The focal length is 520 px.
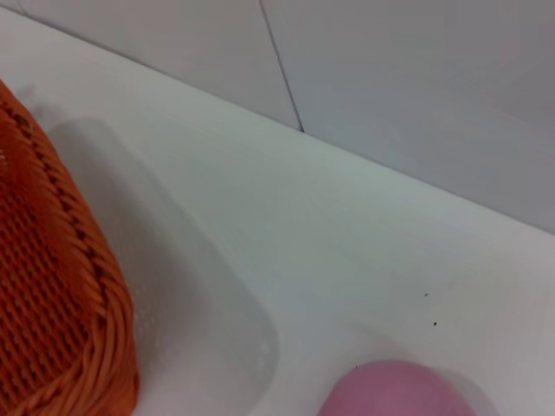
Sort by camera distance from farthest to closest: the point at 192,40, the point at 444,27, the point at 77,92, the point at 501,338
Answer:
the point at 77,92
the point at 192,40
the point at 501,338
the point at 444,27

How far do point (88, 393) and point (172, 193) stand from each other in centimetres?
23.5

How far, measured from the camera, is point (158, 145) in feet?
1.765

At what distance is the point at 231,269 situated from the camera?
444 mm

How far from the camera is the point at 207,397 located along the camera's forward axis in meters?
0.391

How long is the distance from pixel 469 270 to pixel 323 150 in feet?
0.556

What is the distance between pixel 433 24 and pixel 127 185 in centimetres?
33.8

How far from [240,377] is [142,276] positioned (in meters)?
0.130

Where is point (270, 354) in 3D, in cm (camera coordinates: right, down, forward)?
(-1.0, 11.0, 39.9)

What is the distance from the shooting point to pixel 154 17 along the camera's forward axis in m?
0.466

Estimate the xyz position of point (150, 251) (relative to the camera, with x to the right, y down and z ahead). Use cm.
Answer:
(-11.9, 3.8, 47.0)

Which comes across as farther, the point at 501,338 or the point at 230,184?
the point at 230,184

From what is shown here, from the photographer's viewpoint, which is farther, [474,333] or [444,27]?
[474,333]

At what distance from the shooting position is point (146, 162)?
0.528 meters

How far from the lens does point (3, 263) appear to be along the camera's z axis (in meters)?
0.467

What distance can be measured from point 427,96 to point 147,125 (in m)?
0.320

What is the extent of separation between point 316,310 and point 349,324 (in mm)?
27

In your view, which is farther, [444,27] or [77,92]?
[77,92]

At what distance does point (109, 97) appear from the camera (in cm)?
59.5

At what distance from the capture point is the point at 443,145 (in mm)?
378

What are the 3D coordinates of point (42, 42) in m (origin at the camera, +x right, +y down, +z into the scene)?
(-0.308, -0.213, 0.679)

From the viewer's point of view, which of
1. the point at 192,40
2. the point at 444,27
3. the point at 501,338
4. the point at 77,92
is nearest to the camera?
the point at 444,27

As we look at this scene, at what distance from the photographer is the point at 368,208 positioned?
1.470ft
